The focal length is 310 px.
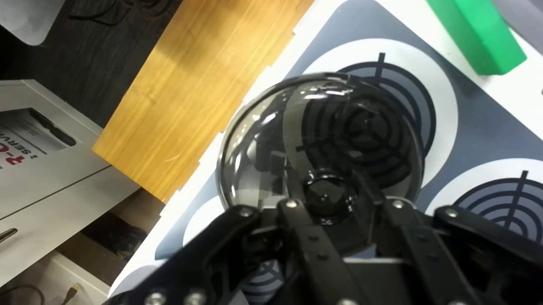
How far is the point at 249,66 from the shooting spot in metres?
0.70

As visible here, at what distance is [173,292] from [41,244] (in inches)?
28.44

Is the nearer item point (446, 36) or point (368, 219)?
point (368, 219)

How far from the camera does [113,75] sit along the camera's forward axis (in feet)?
3.55

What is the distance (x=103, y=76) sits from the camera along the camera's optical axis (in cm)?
108.7

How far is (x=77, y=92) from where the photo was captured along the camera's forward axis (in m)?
1.11

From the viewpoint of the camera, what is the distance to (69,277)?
682 millimetres

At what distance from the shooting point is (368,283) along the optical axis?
87 mm

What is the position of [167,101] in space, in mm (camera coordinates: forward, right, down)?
(745, -249, -125)

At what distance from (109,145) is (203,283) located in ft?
2.64

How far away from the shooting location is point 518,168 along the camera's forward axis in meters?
0.21

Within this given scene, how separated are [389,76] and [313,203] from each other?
102 millimetres

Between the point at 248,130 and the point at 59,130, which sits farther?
the point at 59,130

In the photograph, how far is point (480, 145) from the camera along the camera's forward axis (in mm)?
209

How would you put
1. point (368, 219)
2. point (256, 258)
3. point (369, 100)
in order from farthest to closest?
point (369, 100) > point (368, 219) > point (256, 258)

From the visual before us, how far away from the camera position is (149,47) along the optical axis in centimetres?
104.5

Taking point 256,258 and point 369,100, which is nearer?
point 256,258

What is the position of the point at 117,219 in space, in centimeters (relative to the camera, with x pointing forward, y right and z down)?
(99.4, -49.2, 20.8)

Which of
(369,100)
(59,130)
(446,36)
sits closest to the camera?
(369,100)

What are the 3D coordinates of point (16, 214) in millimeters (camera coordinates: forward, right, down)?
(652, -534, 128)

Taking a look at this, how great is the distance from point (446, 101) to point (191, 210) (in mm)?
194

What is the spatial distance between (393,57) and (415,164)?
0.233 feet

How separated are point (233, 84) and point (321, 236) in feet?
2.15
